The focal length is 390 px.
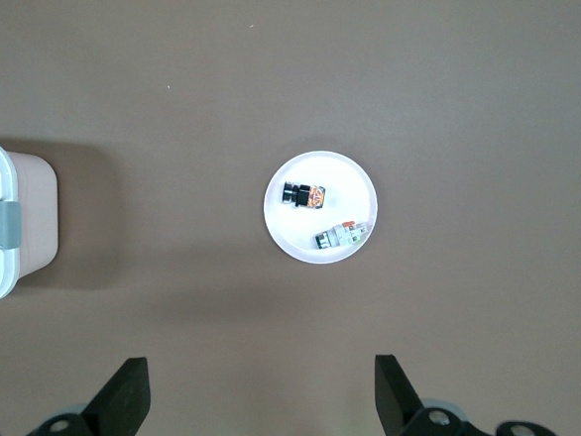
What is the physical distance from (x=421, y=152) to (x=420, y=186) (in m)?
0.056

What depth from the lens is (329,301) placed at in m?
0.661

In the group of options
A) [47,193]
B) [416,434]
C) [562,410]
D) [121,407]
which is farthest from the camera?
[562,410]

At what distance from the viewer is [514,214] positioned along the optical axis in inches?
24.89

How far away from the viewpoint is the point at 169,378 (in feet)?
2.260

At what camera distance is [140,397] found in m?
0.140

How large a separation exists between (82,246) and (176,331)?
0.224 metres

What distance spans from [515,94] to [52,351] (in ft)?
3.004

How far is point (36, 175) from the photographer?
1.917 ft

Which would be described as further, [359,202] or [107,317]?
[107,317]

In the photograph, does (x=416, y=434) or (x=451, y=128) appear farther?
(x=451, y=128)

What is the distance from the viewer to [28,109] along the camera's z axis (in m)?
0.649

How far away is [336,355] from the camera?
0.670 m

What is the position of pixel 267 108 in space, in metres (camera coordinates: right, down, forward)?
(-0.038, -0.180, 0.633)

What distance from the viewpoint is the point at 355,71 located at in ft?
2.036

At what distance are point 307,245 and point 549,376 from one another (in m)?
0.477

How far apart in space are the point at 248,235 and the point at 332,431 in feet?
1.274

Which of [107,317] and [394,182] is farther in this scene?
[107,317]

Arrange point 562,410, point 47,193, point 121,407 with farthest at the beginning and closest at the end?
1. point 562,410
2. point 47,193
3. point 121,407

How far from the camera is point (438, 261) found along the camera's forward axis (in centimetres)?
64.6

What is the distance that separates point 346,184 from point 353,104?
13.0 centimetres

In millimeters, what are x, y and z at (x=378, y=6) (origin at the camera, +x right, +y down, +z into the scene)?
(139, -335, 609)

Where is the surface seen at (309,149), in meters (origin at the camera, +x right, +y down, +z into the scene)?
(0.032, -0.113, 0.637)
